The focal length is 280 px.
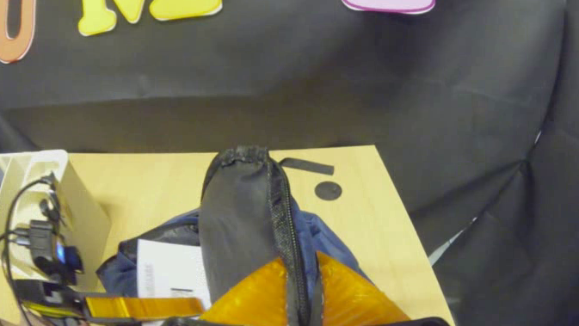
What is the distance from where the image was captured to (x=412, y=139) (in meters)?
0.624

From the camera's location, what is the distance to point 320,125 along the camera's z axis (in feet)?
2.076

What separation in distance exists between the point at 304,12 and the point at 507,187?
2.426 feet

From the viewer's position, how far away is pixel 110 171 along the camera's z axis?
2.117ft

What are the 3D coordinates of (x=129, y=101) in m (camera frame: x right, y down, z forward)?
(-0.375, -0.159, 0.574)

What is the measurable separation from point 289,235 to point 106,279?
426 mm

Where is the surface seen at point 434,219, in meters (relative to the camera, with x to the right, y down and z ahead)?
(0.446, 0.202, 0.784)

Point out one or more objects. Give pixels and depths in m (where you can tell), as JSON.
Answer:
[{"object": "white bookshelf", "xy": [85, 214], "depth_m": 0.422}, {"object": "white book", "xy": [173, 269]}, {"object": "wooden table", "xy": [366, 223], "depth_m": 0.515}]

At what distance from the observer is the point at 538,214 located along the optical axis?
0.532m

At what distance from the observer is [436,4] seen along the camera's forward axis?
399mm

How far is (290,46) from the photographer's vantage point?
0.492 m

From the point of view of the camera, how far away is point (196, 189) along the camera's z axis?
599 mm

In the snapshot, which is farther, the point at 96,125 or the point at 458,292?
the point at 458,292

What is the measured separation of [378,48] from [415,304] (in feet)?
1.714

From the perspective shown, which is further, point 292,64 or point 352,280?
point 292,64

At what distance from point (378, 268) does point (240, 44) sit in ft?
1.710

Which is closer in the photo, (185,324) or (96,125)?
(185,324)

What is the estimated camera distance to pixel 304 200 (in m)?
0.565
